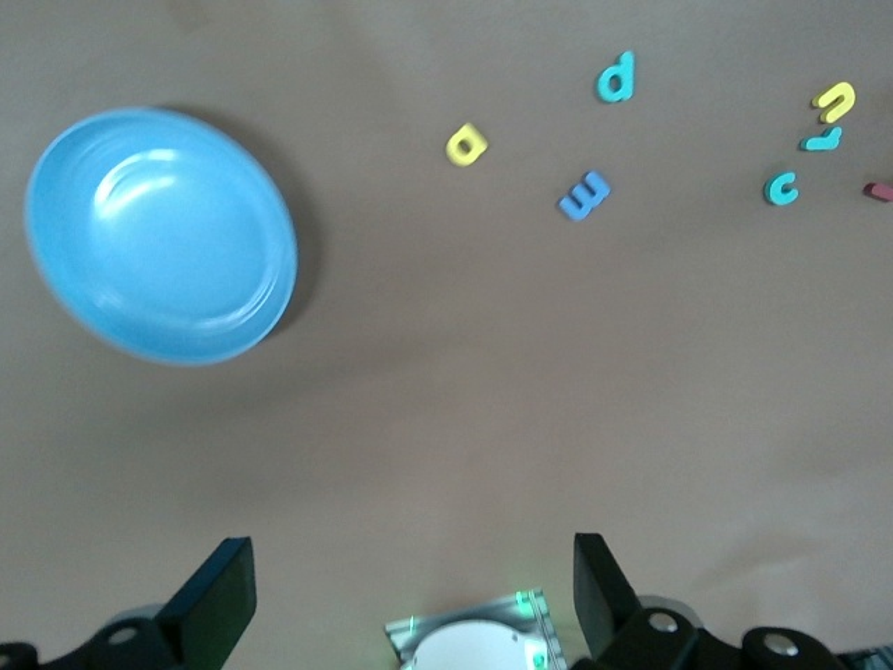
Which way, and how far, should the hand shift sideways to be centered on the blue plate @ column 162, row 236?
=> Left 22.1 centimeters.
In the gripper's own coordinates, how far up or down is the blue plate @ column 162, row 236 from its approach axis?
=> Up 12.2 centimeters.
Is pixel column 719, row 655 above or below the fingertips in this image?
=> Below.
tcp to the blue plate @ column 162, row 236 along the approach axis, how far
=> Roughly 27.7 centimeters.
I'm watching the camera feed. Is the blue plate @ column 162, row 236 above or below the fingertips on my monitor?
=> Above.
